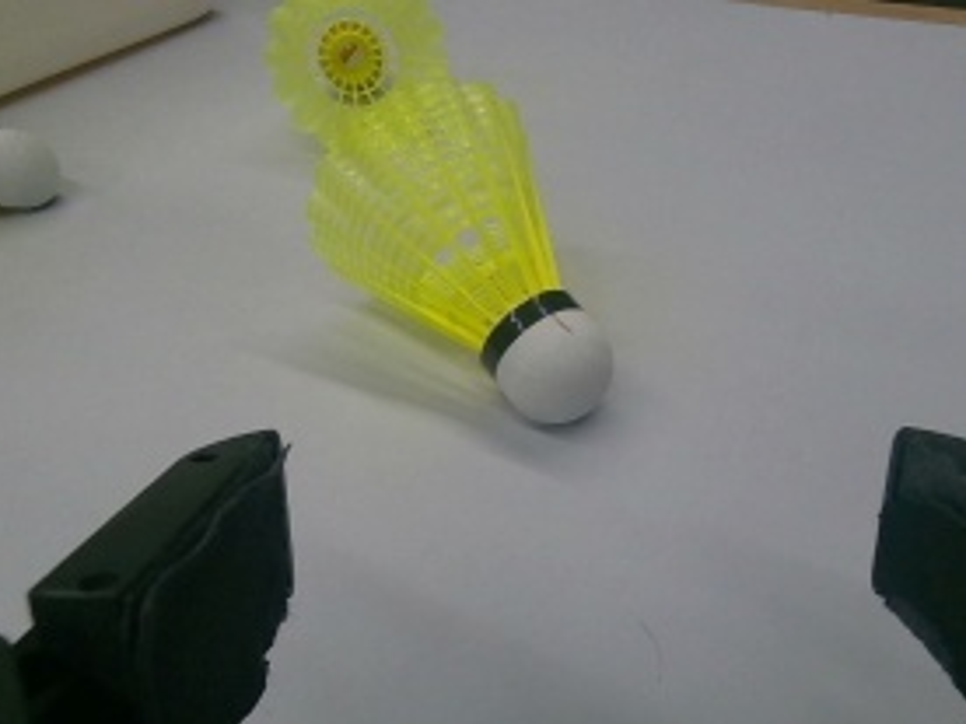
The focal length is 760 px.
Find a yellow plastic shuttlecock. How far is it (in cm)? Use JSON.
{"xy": [428, 211], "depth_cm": 17.4}
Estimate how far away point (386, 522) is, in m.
0.161
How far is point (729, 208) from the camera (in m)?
0.248
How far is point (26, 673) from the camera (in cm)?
6.0
